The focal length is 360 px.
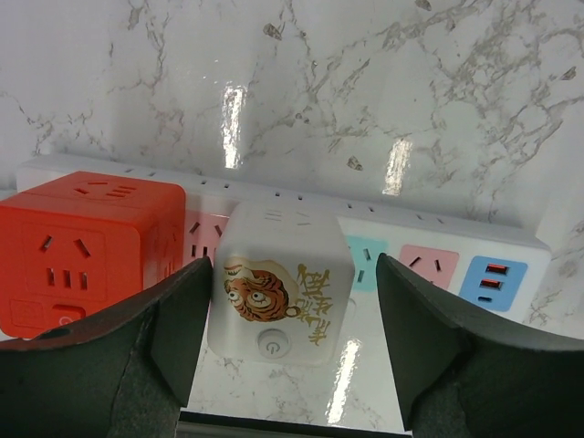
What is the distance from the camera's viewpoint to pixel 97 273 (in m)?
0.138

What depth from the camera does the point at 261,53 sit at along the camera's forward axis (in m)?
0.192

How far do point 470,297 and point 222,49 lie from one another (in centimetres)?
19.9

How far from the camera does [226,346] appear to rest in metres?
0.149

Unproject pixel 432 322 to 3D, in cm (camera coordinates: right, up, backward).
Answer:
(3.4, -2.6, -8.9)

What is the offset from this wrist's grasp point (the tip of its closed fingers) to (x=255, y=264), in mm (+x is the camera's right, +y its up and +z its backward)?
(-14, 2, 13)

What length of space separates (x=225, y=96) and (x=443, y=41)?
0.399 feet

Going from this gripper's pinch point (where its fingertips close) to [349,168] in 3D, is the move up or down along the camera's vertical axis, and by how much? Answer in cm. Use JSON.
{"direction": "up", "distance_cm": 5.0}

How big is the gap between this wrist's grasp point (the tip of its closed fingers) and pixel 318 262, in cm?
1.5

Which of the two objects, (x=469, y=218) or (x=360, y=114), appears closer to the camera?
(x=360, y=114)

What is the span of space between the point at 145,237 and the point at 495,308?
20.0 cm

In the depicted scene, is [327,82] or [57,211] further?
[327,82]

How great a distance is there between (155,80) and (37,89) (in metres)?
0.067

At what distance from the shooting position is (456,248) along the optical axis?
200 millimetres

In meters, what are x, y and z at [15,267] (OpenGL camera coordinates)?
(-0.109, -0.018, -0.137)

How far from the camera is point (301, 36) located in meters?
0.189

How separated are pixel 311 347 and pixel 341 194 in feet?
0.329

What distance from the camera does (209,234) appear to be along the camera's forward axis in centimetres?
19.4

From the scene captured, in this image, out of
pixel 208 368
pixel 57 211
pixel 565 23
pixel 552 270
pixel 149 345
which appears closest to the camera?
pixel 149 345

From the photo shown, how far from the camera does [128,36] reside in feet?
0.618

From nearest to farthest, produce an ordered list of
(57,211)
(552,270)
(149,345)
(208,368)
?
1. (149,345)
2. (57,211)
3. (552,270)
4. (208,368)

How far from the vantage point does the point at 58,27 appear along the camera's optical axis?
18.6 cm

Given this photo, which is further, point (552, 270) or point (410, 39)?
point (552, 270)

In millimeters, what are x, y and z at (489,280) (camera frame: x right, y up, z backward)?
(112, -35, -208)

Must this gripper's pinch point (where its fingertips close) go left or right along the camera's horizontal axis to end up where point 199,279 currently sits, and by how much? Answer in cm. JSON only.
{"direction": "left", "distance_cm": 3.4}

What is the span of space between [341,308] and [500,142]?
145 mm

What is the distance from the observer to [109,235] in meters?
0.133
